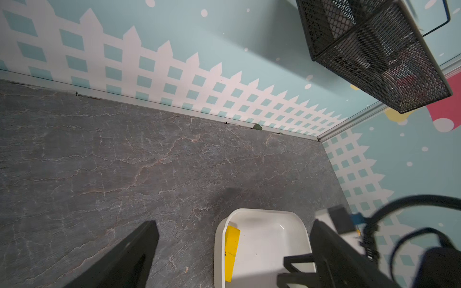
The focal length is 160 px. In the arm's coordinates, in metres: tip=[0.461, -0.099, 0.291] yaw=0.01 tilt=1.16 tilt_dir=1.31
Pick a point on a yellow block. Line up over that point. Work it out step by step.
Yellow block: at (233, 232)
Where the gripper would land: (152, 251)
Gap right in the picture ≈ 0.155 m
Gap up in the picture ≈ 0.034 m
Picture right, in the arm's axes = (cos(yaw), sin(yaw)) = (cos(0.01), sin(0.01)) = (1.000, 0.010)
Picture up, in the arm's axes = (-sin(yaw), cos(yaw)) = (-0.010, 1.000)
Move = gap right · picture right + gap up · picture up = 0.155 · (1.000, 0.010) + 0.034 · (-0.010, 1.000) = (0.155, 0.036) m
Target = tip + move = (0.461, -0.099) + (0.155, 0.036) = (0.616, -0.063) m
Distance to move = √(0.155² + 0.036²) = 0.159 m
Lined up before the move (within 0.02 m)? 0.159 ≥ 0.02, so no
